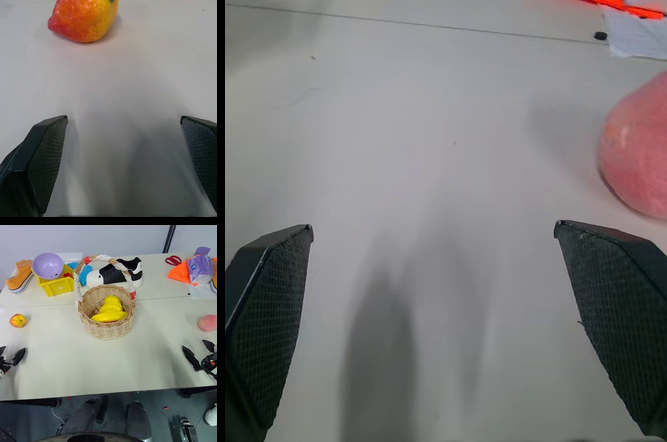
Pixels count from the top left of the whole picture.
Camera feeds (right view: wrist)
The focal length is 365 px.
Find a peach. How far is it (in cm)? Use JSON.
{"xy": [655, 151], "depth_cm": 15.3}
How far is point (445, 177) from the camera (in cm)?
18.5
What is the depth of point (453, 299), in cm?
13.9
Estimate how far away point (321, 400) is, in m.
0.11
